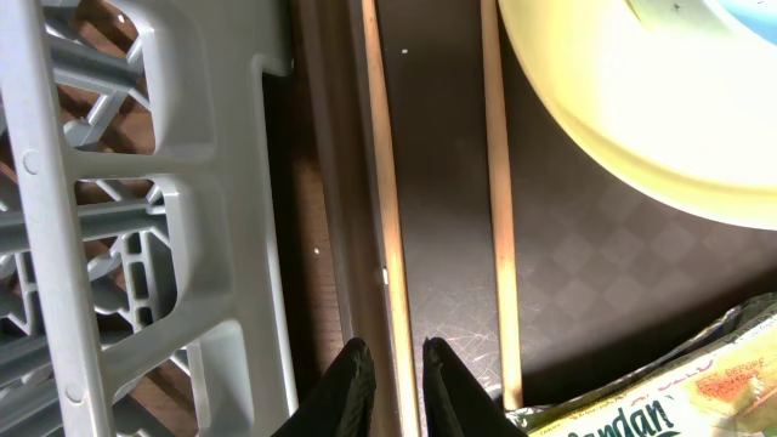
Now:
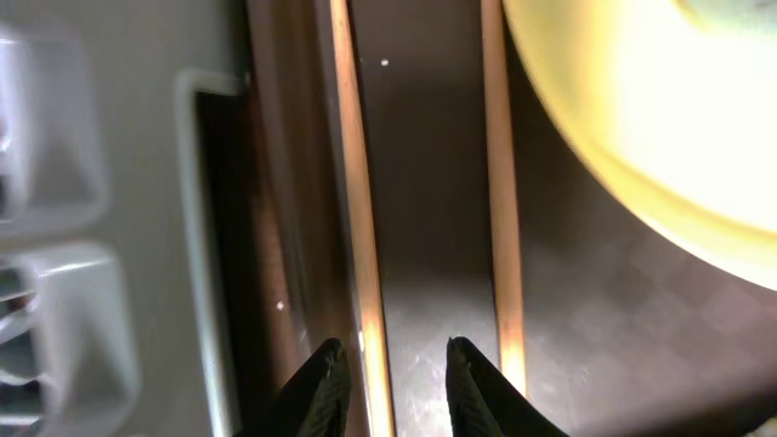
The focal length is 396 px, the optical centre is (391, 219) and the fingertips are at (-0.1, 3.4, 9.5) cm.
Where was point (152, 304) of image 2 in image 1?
[243, 225]
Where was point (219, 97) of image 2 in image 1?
[274, 77]
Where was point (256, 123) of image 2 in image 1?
[304, 100]
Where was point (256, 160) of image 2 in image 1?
[301, 131]
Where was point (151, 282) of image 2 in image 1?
[242, 209]
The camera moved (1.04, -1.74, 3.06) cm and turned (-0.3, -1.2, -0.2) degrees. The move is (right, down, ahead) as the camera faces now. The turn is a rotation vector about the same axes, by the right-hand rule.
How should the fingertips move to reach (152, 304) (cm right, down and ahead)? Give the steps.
In image 1: (243, 225)
Lens distortion: small
Corrected for the turn = (243, 225) rotated by (0.3, 1.2, 0.2) degrees = (252, 222)
Parallax in x = 252 − 152 = 100 px
Pixels from centre = 252 − 391 = -139 px
Depth = (focal length × move right − pixels from centre × move ahead) ÷ parallax = (396 × 1.04 − (-139) × 3.06) ÷ 100 = (411.84 − (-425.34)) ÷ 100 = 837.18 ÷ 100 = 8.4 cm
Right of the camera = (x − centre x) × depth ÷ focal length = (152 − 391) × 8.4 ÷ 396 = -5.1 cm
Down from the camera = (y − centre y) × depth ÷ focal length = (304 − 219) × 8.4 ÷ 396 = 1.8 cm
From the fingertips = (right, down, depth) − fingertips = (-5.1, 1.8, 8.4) − (-0.1, 3.4, 9.5) = (-5.0, -1.6, -1.1) cm
Between the fingers? no
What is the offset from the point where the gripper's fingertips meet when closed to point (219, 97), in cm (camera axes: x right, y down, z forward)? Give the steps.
In image 1: (274, 77)
Lens distortion: small
Corrected for the turn = (274, 77) rotated by (0.3, 1.2, 0.2) degrees = (283, 75)
Parallax in x = 283 − 219 = 64 px
Pixels from centre = 283 − 391 = -108 px
Depth = (focal length × move right − pixels from centre × move ahead) ÷ parallax = (396 × 1.04 − (-108) × 3.06) ÷ 64 = (411.84 − (-330.48)) ÷ 64 = 742.32 ÷ 64 = 11.6 cm
Right of the camera = (x − centre x) × depth ÷ focal length = (219 − 391) × 11.6 ÷ 396 = -5.0 cm
Down from the camera = (y − centre y) × depth ÷ focal length = (97 − 219) × 11.6 ÷ 396 = -3.6 cm
From the fingertips = (right, down, depth) − fingertips = (-5.0, -3.6, 11.6) − (-0.1, 3.4, 9.5) = (-4.9, -7.0, 2.1) cm
Between the fingers? no
